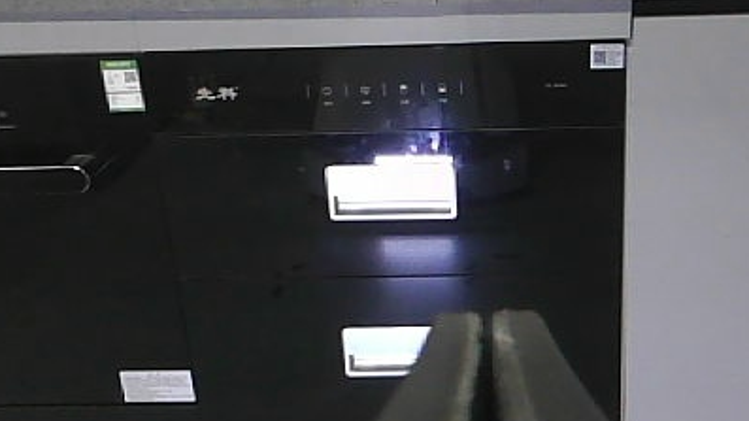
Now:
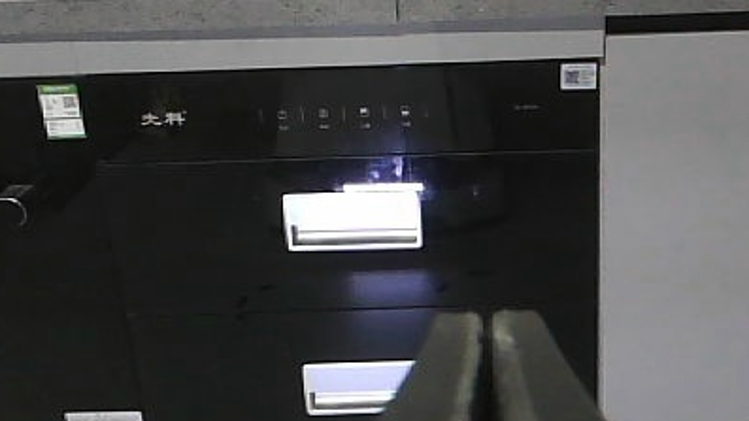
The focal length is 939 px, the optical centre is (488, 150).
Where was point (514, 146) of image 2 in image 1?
[544, 122]
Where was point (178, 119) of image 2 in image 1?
[230, 94]
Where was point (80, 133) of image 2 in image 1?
[139, 106]
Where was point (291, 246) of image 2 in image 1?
[333, 215]
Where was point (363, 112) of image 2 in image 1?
[402, 88]
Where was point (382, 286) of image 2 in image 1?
[418, 254]
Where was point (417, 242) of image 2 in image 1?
[452, 213]
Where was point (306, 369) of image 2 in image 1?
[346, 332]
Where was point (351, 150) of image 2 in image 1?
[390, 124]
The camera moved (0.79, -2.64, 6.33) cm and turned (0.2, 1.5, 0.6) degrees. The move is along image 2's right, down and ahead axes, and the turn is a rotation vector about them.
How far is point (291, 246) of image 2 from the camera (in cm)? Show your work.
In image 1: (333, 215)
Lens distortion: small
Corrected for the turn = (333, 215) rotated by (-0.2, -1.5, -0.6) degrees = (308, 220)
Shift in y = 220 − 246 = -26 px
Pixels from centre = 220 − 150 = 70 px
Depth = (focal length × move down − pixels from centre × move ahead) / shift = (939 × (-2.64) − 70 × 6.33) / (-26) = (-2478.96 − 443.1) / (-26) = -2922.06 / (-26) = 112.4 cm
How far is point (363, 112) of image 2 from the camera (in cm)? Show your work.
In image 1: (402, 88)
Lens distortion: small
Corrected for the turn = (402, 88) rotated by (-0.2, -1.5, -0.6) degrees = (377, 92)
Shift in y = 92 − 112 = -20 px
Pixels from centre = 92 − 150 = -58 px
Depth = (focal length × move down − pixels from centre × move ahead) / shift = (939 × (-2.64) − (-58) × 6.33) / (-20) = (-2478.96 − (-367.14)) / (-20) = -2111.82 / (-20) = 105.6 cm
